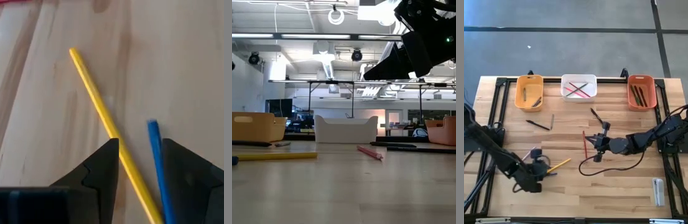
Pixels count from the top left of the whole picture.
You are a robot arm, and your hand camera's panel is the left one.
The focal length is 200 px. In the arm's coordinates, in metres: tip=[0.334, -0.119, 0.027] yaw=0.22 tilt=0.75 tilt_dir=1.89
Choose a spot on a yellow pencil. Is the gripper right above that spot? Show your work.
Yellow pencil: pixel (111, 127)
Where the gripper would land: (144, 162)
Gap right in the image ≈ -0.025 m
Gap up in the image ≈ 0.026 m
Image right, in the arm's axes = (cos(yaw), sin(yaw)) = (cos(0.22), sin(0.22)) = (0.976, 0.218)
Image up, in the arm's axes = (-sin(yaw), cos(yaw)) = (-0.218, 0.976)
Move = gap right · image right + gap up · image up = -0.025 · (0.976, 0.218) + 0.026 · (-0.218, 0.976) = (-0.030, 0.020) m
Goal = tip + move = (0.334, -0.119) + (-0.030, 0.020) = (0.304, -0.099) m
Distance to move = √((-0.030)² + 0.020²) = 0.036 m
Lined up (within 0.02 m)? 0.036 ≥ 0.02, so no
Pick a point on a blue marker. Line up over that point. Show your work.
Blue marker: pixel (157, 160)
Where the gripper would land: (144, 162)
Gap right in the image ≈ 0.009 m
Gap up in the image ≈ 0.000 m
Image right, in the arm's axes = (cos(yaw), sin(yaw)) = (cos(0.22), sin(0.22)) = (0.976, 0.218)
Image up, in the arm's axes = (-sin(yaw), cos(yaw)) = (-0.218, 0.976)
Move = gap right · image right + gap up · image up = 0.009 · (0.976, 0.218) + 0.000 · (-0.218, 0.976) = (0.009, 0.002) m
Goal = tip + move = (0.334, -0.119) + (0.009, 0.002) = (0.343, -0.117) m
Distance to move = √(0.009² + 0.002²) = 0.009 m
Already lined up (within 0.02 m)? 0.009 < 0.02, so yes
